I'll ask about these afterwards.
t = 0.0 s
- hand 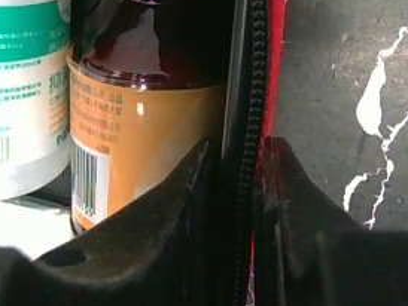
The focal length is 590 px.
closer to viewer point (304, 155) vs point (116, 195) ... point (116, 195)
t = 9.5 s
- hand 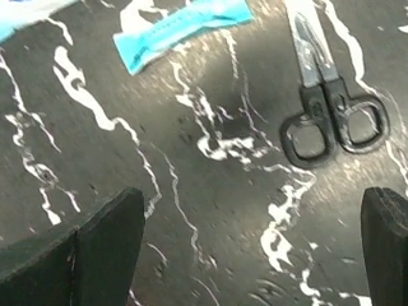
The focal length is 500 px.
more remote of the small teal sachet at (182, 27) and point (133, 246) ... small teal sachet at (182, 27)
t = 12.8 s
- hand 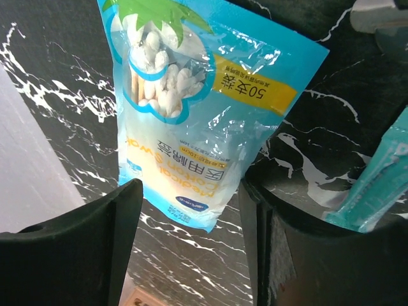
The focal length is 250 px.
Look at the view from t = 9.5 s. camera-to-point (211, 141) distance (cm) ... 29
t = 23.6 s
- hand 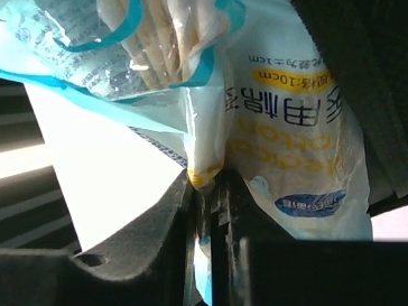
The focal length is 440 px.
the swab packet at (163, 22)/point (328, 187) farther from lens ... point (328, 187)
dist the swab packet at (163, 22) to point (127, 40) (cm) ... 1
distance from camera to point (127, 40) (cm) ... 12
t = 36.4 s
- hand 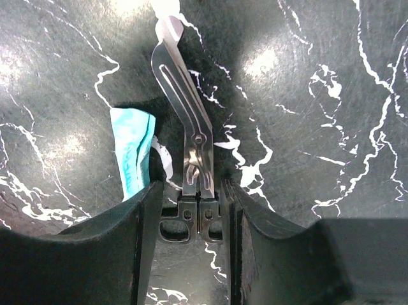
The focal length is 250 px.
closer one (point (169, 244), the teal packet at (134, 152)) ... teal packet at (134, 152)
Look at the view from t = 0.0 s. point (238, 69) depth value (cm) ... 10
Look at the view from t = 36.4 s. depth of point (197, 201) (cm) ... 16
